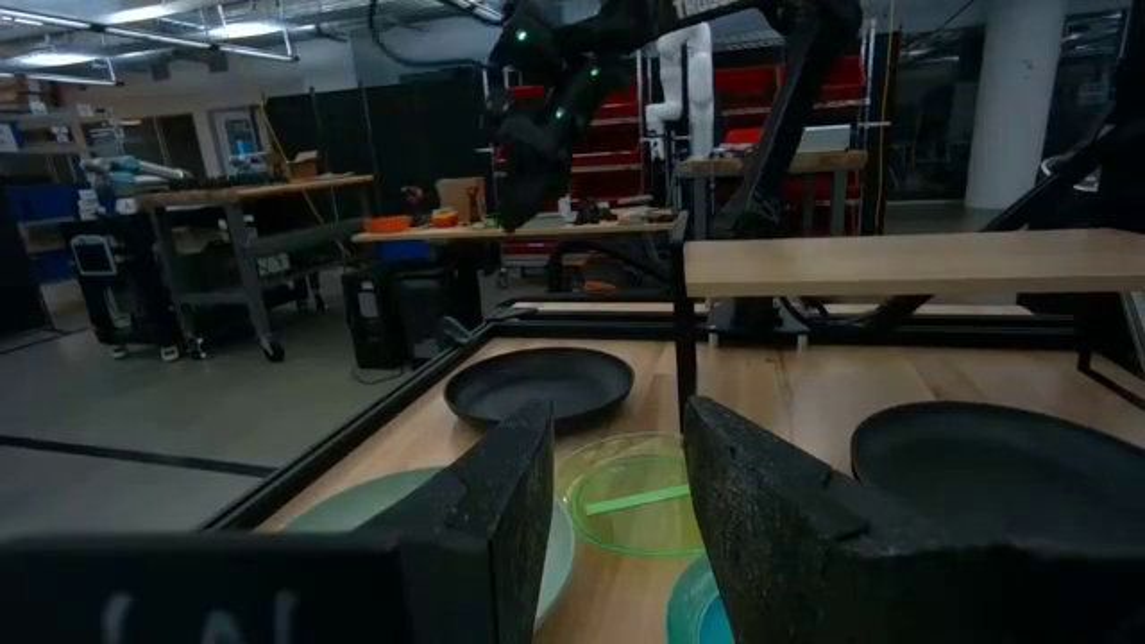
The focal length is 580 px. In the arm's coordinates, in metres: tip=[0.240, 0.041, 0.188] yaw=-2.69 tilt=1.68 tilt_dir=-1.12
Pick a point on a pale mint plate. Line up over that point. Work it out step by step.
Pale mint plate: at (351, 507)
Where the gripper would land: below the image
Offset right in the image ≈ -0.180 m
Offset up in the image ≈ 0.265 m
Image right, in the arm's axes = (cos(yaw), sin(yaw)) = (cos(-2.69), sin(-2.69)) = (-0.900, -0.436)
Image up, in the arm's axes = (-sin(yaw), cos(yaw)) = (0.436, -0.900)
Move = offset right * image right + offset up * image up = -0.180 * (-0.900, -0.436) + 0.265 * (0.436, -0.900) = (0.278, -0.160) m
Goal = tip + move = (0.240, 0.041) + (0.278, -0.160) = (0.518, -0.119) m
Distance to move = sqrt(0.278^2 + (-0.160)^2) = 0.321 m
Lined up before the move (within 0.02 m)? 0.321 >= 0.02, so no
